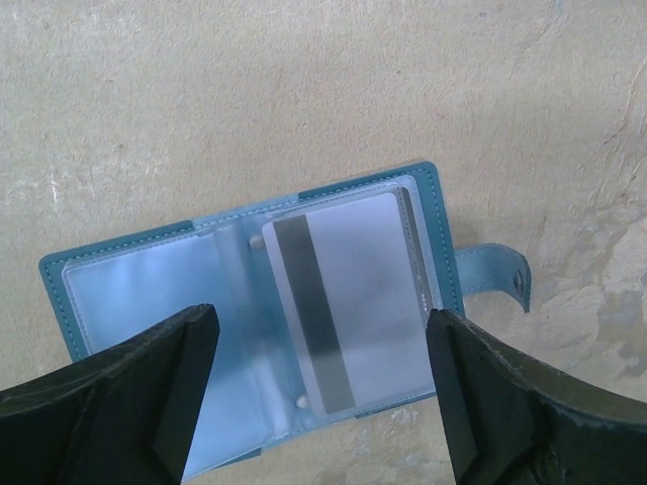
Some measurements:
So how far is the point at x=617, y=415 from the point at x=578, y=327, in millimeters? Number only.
165
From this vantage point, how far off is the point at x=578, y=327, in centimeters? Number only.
20.3
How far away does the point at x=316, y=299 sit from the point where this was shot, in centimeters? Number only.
17.7
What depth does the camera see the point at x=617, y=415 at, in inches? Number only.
2.4
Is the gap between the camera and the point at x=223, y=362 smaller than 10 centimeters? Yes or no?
No
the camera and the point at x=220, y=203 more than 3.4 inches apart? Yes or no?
Yes
